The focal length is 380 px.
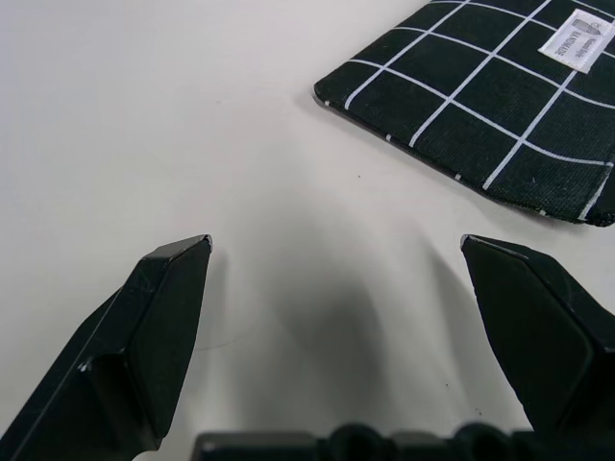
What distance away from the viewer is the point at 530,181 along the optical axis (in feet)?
0.460

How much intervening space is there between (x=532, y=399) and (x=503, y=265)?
0.091 feet

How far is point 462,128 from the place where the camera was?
0.503ft

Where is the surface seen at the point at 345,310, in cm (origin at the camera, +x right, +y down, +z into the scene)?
(1.2, 2.6, 12.1)

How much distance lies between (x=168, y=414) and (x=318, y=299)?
6.0 cm

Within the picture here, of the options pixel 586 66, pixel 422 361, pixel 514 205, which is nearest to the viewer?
pixel 422 361

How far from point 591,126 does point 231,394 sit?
0.559 feet

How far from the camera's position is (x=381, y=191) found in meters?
0.149

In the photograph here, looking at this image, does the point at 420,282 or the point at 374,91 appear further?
the point at 374,91

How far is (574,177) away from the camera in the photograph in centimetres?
13.9

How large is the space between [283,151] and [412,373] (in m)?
0.098

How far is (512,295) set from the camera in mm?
80

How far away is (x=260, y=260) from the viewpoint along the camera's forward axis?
5.11 inches

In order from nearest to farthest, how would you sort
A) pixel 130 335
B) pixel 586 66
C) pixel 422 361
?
pixel 130 335 → pixel 422 361 → pixel 586 66

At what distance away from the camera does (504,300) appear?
0.083 metres

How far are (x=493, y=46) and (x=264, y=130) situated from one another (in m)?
0.117

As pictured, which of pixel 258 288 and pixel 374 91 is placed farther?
pixel 374 91

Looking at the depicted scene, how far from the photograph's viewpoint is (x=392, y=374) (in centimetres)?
11.1

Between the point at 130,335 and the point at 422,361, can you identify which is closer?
the point at 130,335

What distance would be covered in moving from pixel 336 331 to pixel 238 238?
0.154ft

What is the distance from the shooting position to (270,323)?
0.118 meters

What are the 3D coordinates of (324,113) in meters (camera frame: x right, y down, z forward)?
(0.008, -0.053, 0.173)

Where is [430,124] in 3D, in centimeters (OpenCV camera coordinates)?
(5.1, -4.3, 15.4)
